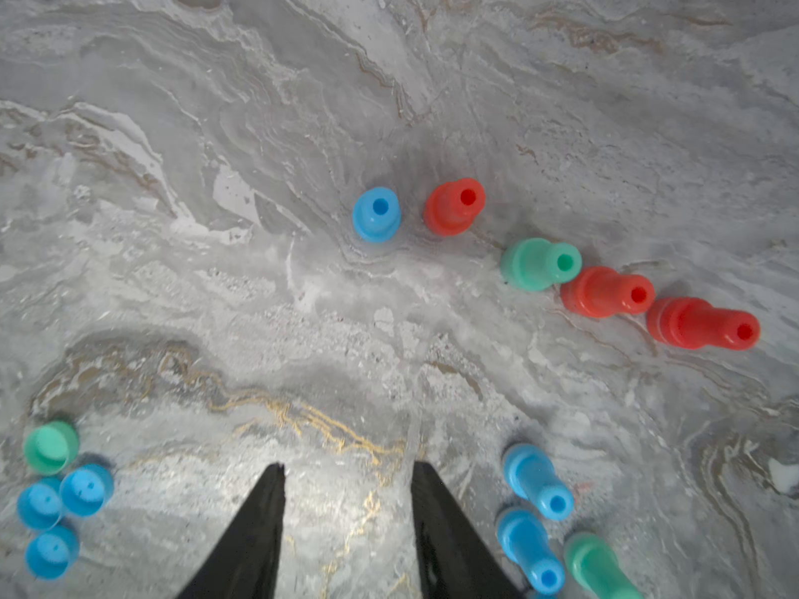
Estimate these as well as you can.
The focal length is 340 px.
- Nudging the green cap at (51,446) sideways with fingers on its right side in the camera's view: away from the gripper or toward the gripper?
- away from the gripper
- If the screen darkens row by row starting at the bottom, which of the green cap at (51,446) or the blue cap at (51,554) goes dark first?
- the blue cap
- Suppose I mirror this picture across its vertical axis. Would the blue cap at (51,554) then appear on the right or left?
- right
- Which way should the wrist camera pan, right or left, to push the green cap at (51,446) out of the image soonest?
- right
